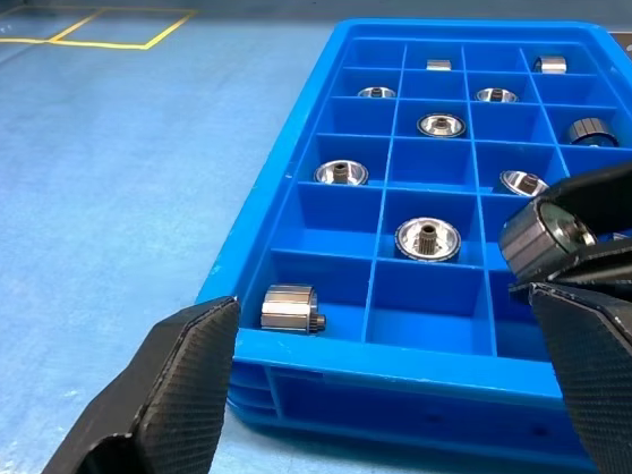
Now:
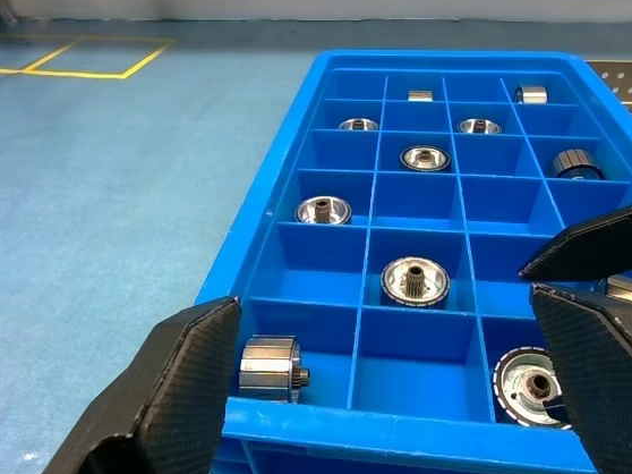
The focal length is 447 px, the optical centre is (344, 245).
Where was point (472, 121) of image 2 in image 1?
[490, 91]
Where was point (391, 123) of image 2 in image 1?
[409, 91]
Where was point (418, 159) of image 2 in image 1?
[434, 126]
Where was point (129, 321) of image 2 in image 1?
[156, 276]
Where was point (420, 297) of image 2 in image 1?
[432, 254]
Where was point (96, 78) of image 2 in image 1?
[120, 49]
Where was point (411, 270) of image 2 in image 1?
[424, 229]
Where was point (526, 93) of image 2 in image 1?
[545, 64]
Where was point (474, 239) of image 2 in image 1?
[485, 201]
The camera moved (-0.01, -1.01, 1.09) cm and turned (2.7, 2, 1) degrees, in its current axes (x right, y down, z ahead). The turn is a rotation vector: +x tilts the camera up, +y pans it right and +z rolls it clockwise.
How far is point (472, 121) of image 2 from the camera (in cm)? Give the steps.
Match in image 1: (490, 91)
Lens distortion: small
Corrected for the turn = (490, 91) rotated by (-2.7, -2, -1) degrees = (468, 113)
Shift in y = 113 - 121 = -8 px, too small to triangulate
Depth ~ 34.8 cm
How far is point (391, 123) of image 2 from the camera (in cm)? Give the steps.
Match in image 1: (409, 91)
Lens distortion: small
Corrected for the turn = (409, 91) rotated by (-2.7, -2, -1) degrees = (390, 114)
Shift in y = 114 - 123 = -9 px, too small to triangulate
Depth ~ 36.3 cm
